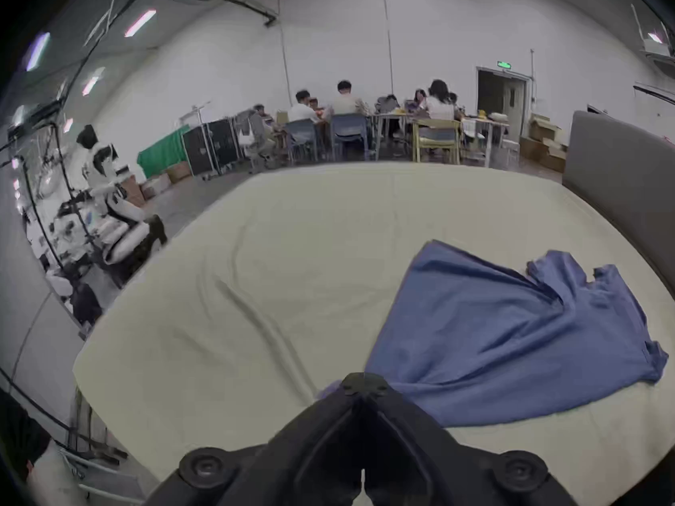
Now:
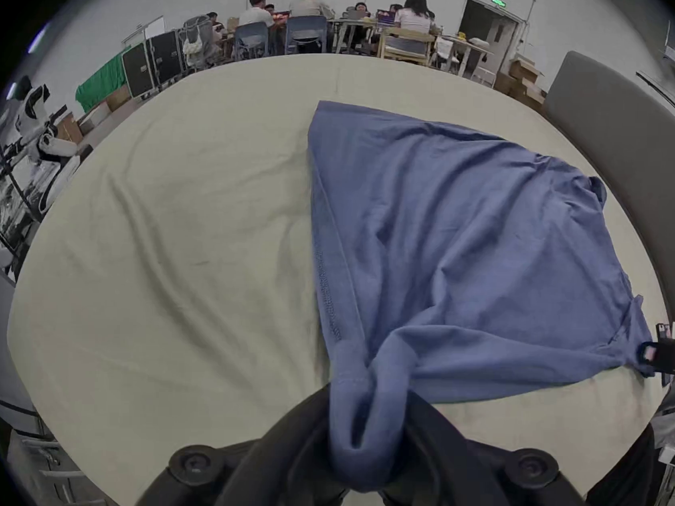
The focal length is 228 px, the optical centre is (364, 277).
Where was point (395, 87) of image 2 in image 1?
[442, 205]
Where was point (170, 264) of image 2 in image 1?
[310, 369]
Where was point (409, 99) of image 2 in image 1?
[454, 221]
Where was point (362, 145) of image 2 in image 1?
[428, 281]
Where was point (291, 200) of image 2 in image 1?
[390, 329]
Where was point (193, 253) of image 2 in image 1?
[328, 363]
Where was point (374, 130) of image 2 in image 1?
[435, 265]
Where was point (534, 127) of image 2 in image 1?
[559, 210]
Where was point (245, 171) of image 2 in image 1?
[351, 303]
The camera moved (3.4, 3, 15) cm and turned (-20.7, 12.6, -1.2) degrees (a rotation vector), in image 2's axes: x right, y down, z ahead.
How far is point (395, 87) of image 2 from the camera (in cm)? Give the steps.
Same point in image 1: (442, 205)
Lens distortion: too large to triangulate
Estimated depth ≈ 46.0 cm
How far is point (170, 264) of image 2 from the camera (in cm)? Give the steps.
Same point in image 1: (310, 369)
Lens distortion: too large to triangulate
Estimated depth ≈ 16.7 cm
